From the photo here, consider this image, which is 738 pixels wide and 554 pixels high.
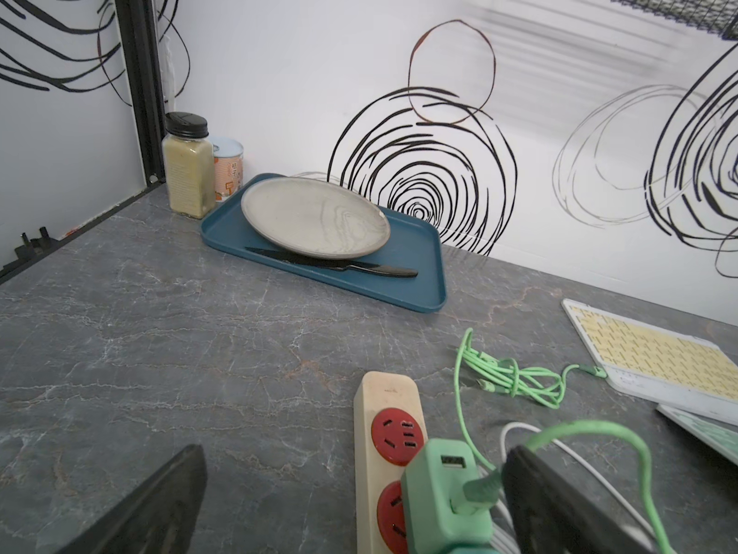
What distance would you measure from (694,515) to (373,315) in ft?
1.008

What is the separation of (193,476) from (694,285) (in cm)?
79.4

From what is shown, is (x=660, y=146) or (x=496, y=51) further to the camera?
(x=660, y=146)

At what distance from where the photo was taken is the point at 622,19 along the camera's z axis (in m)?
0.397

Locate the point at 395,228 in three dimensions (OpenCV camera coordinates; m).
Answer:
(0.040, -0.072, 0.496)

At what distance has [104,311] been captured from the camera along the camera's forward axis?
251 millimetres

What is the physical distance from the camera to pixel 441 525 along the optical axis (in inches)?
5.22

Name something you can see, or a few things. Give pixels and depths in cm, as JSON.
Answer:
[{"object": "green charger", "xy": [443, 499], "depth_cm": 13.9}, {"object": "spice jar", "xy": [187, 167], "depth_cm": 34.4}, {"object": "beige power strip", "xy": [387, 397], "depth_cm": 23.1}]

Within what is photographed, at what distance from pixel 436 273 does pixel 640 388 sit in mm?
253

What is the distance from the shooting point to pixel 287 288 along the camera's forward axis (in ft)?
1.093

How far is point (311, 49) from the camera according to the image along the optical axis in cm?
43.2

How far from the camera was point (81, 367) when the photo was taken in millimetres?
213

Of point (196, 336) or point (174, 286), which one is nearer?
point (196, 336)

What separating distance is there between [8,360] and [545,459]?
412 mm

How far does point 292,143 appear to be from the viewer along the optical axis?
0.496 m

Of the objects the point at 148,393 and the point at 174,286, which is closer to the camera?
the point at 148,393

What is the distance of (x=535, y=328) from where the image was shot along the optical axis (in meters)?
0.402

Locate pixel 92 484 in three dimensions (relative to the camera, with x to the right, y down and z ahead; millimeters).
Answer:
(-158, 111, 168)
